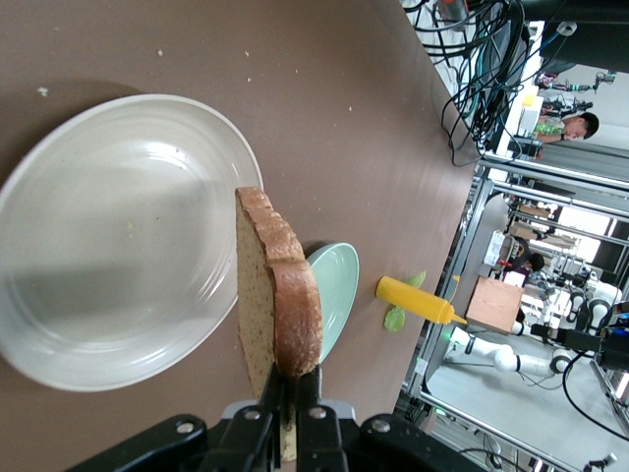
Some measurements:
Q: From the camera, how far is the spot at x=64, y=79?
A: Close to 19.7 centimeters.
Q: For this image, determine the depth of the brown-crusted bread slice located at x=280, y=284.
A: 13.2 centimeters.
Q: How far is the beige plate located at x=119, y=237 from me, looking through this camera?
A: 24.3 centimeters from the camera.
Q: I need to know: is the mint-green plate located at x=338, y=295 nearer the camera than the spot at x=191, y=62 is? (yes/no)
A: No.
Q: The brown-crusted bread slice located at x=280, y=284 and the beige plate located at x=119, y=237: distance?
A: About 16.1 centimeters, straight-line.
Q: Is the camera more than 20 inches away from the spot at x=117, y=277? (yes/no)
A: No.
